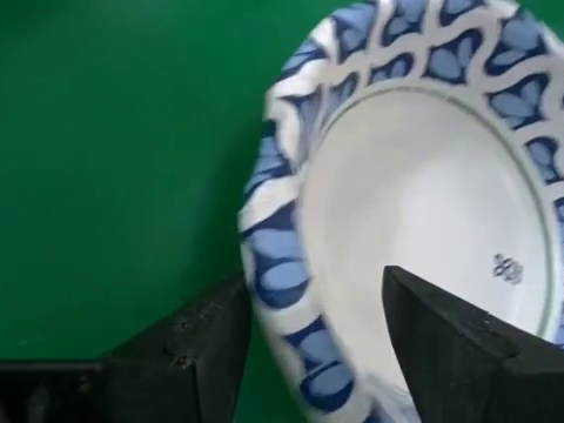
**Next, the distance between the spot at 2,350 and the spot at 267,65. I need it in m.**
About 0.133m, straight-line.

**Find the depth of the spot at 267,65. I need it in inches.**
Maybe 6.2in.

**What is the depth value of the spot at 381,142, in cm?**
The depth is 15.7cm.

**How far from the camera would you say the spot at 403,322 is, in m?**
The camera is 0.090m from the spot at 403,322.

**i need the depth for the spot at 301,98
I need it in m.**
The spot at 301,98 sits about 0.108m away.

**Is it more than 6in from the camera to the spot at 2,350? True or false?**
false

